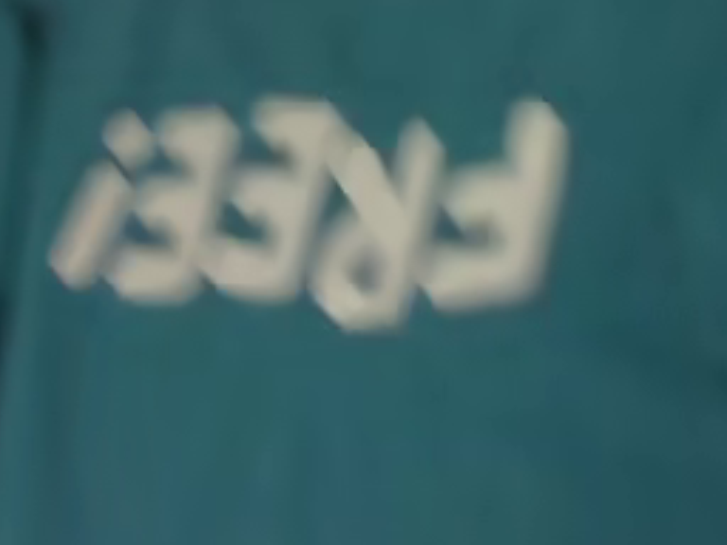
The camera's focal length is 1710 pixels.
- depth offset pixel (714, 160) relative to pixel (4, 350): -146 millimeters
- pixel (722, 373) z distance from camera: 345 millimeters
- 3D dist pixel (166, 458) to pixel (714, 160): 169 millimeters
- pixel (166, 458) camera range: 450 millimeters
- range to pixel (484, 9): 425 millimeters
